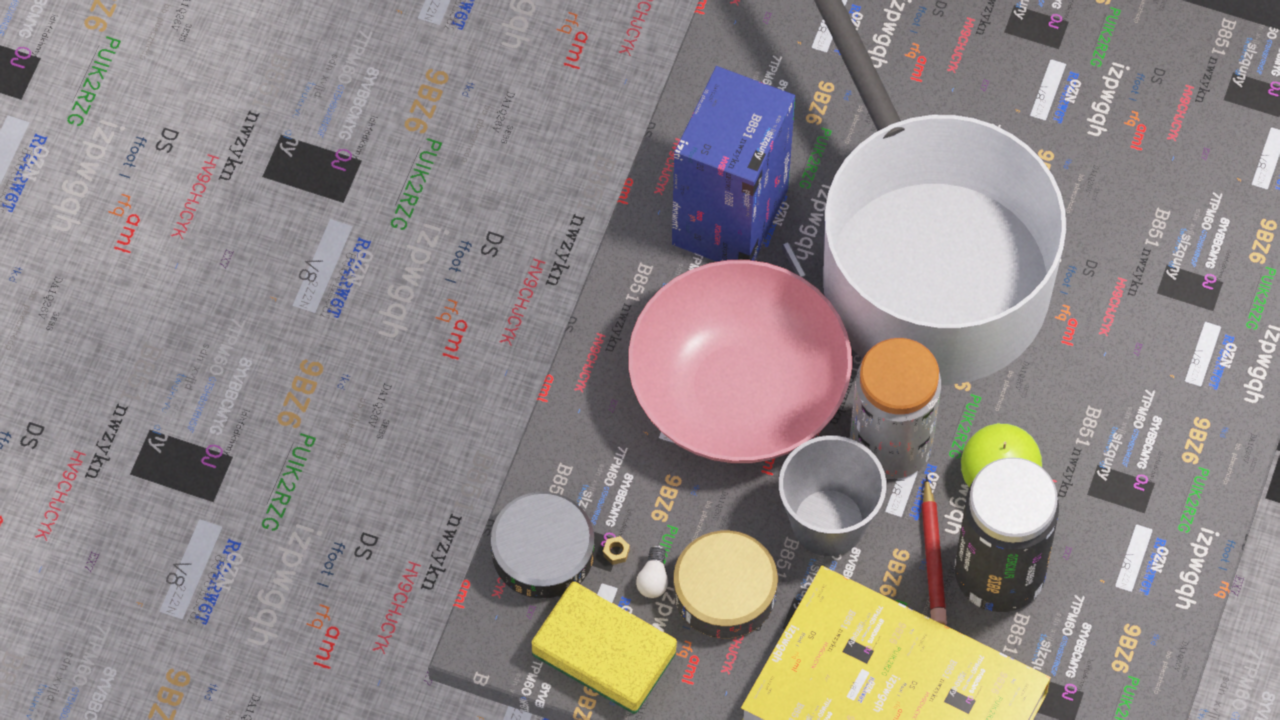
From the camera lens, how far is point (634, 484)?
12.974 ft

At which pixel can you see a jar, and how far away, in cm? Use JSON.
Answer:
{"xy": [897, 405], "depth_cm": 383.5}

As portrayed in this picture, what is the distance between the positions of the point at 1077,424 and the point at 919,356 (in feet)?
0.649

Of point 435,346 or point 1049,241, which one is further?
point 435,346

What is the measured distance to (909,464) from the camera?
154.79 inches

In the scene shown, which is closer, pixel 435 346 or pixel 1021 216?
pixel 1021 216

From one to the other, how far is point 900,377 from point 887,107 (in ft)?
0.864

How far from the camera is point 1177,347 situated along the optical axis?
13.169 feet

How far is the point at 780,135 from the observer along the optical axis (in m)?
3.933

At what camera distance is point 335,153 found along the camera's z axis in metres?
4.997

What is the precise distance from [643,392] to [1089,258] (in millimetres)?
410

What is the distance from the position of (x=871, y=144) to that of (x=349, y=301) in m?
1.073

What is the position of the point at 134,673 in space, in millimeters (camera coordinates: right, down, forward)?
(-505, 313, 4735)

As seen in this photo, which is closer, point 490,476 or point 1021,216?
point 1021,216

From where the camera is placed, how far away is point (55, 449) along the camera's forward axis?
15.890 feet

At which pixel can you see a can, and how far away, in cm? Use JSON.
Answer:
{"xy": [542, 544], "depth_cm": 389.2}

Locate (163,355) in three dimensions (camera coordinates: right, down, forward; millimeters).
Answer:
(-492, -5, 4891)

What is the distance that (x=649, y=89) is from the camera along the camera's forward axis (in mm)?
5033

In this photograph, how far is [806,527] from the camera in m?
3.858
